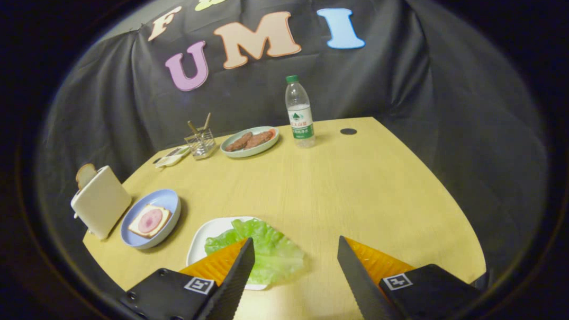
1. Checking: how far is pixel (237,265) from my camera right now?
3.7 inches.
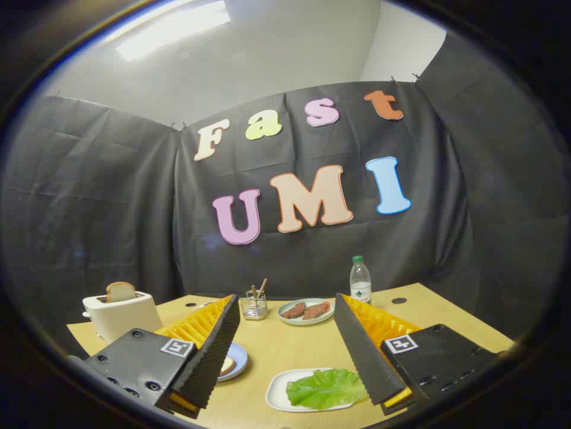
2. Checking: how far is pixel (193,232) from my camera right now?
46.0 inches.
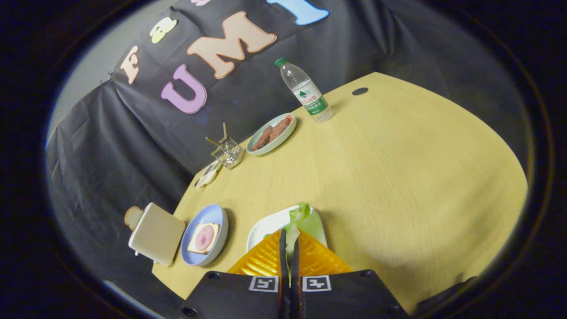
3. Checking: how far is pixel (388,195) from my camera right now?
7.5 inches.
